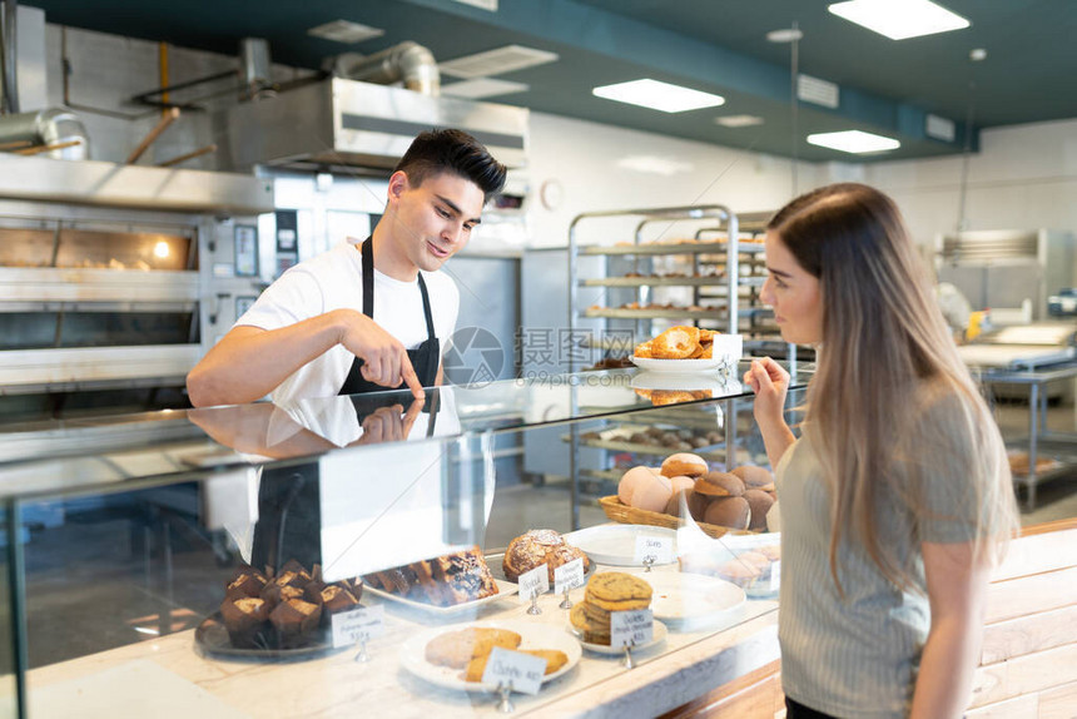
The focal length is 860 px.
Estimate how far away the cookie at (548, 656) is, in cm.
124.2
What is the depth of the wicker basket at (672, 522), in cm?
177.9
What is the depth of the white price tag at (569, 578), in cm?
155.1
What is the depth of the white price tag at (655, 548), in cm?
166.2
